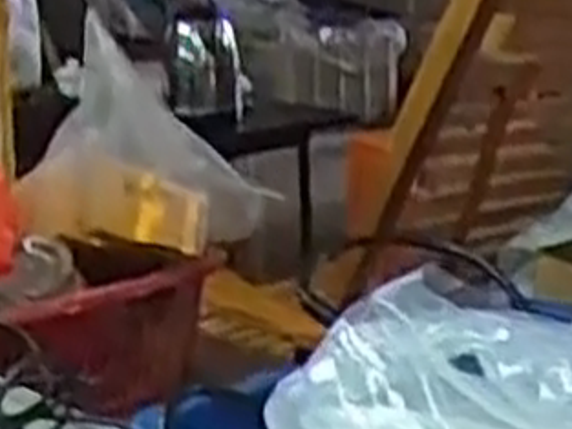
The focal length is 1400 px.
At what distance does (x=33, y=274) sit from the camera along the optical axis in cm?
120.2

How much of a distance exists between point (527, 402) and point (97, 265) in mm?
723

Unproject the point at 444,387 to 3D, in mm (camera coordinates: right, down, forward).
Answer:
(66, 72, 579)

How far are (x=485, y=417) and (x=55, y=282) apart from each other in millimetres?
702

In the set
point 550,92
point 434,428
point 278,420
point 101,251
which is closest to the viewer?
point 434,428

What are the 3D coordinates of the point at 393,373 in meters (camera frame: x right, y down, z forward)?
(0.046, 0.068, 0.591)

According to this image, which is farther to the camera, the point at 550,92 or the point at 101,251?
the point at 550,92

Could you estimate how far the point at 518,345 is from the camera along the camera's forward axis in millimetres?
582

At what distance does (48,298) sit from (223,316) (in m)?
0.73

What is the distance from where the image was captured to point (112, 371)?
4.297 feet

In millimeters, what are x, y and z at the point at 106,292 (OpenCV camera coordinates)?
(-157, 70, 1247)

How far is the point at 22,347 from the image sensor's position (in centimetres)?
102.8

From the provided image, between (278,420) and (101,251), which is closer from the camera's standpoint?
(278,420)

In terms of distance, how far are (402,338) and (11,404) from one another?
0.46 metres

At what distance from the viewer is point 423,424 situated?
0.56m

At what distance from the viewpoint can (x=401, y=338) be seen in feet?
1.96

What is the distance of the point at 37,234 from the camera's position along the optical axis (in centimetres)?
125.9

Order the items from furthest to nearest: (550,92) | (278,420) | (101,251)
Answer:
(550,92)
(101,251)
(278,420)

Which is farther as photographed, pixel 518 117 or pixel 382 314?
pixel 518 117

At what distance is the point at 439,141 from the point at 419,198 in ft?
0.36

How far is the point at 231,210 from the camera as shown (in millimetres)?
1385

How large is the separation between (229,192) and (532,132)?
0.48 metres

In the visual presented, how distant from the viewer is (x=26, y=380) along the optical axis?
3.299 ft
